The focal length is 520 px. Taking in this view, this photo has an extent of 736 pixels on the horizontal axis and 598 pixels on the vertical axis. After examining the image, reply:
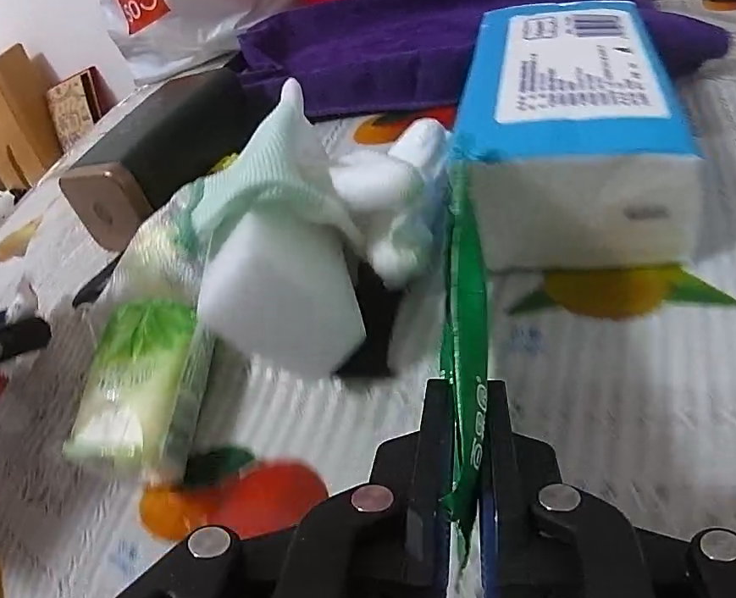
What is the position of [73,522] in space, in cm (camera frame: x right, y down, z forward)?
(-13.3, 9.7, 18.7)

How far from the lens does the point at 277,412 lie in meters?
0.20

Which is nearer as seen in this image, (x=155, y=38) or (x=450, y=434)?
(x=450, y=434)

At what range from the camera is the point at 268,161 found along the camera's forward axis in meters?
0.18

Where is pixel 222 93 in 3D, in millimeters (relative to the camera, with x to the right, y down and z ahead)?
(-101, -132, 318)

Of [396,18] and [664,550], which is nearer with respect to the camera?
[664,550]

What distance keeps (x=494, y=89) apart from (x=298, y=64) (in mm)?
307

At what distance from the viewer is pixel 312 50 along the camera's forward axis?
18.35 inches

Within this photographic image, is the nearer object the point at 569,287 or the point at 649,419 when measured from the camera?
the point at 649,419

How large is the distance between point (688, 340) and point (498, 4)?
392mm

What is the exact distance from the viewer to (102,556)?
0.563 feet

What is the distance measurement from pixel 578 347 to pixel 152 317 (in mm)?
170

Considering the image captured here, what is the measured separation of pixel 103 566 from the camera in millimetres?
168

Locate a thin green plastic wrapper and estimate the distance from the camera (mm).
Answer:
(465, 330), 115 mm

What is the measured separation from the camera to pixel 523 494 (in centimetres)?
7.5

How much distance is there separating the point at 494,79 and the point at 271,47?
0.34 meters

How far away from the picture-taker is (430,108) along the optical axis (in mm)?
313

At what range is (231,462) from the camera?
0.608 feet
